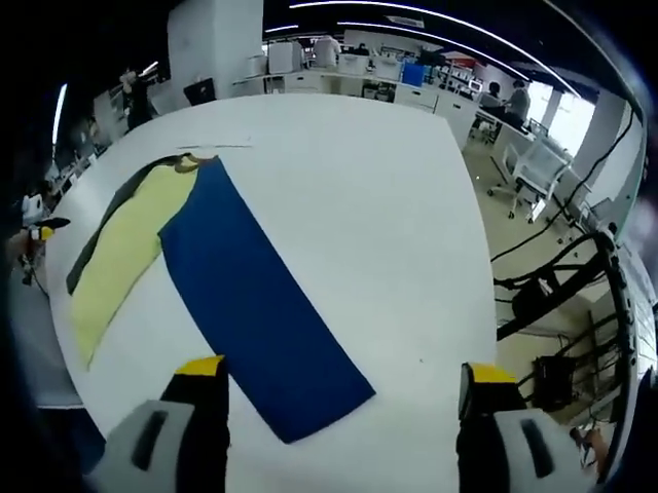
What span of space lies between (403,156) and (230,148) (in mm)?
372

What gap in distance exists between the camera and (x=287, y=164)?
0.337 meters

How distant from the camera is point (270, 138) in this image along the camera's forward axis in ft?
1.355

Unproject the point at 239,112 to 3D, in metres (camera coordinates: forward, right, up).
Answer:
(0.588, -0.372, 0.550)

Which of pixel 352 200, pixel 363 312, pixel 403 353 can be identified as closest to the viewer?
pixel 403 353

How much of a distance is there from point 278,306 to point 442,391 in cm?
16.8

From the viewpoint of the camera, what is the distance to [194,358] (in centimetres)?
15.2

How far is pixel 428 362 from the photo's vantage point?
0.167 metres

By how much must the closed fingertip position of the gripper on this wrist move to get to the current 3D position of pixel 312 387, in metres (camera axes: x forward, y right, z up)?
(0.021, -0.034, -0.043)

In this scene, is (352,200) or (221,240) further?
(352,200)

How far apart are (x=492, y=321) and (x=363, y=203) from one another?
22.0 cm

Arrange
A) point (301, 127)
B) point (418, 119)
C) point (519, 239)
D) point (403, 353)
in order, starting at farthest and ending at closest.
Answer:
point (519, 239)
point (418, 119)
point (301, 127)
point (403, 353)

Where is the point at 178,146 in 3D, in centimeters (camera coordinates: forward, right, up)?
(43.3, -47.6, 34.1)

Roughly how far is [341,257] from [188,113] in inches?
47.99

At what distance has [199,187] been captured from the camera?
0.952 ft

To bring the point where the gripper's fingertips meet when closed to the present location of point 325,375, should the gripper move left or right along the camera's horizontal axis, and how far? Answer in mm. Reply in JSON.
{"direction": "left", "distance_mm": 23}

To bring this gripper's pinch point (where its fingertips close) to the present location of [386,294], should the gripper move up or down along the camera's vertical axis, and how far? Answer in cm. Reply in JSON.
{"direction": "up", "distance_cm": 2.4}

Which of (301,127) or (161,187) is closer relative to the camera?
(161,187)

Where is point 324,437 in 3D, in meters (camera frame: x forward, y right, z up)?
(0.128, -0.013, -0.136)

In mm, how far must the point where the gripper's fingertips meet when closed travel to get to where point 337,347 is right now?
48

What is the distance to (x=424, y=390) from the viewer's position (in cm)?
15.2

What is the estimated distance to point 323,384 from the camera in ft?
0.497

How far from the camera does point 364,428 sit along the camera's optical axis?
5.23 inches

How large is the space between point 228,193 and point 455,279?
1.069ft

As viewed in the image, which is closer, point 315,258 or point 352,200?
point 315,258

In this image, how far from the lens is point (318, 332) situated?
177 mm

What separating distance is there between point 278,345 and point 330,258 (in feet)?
0.342
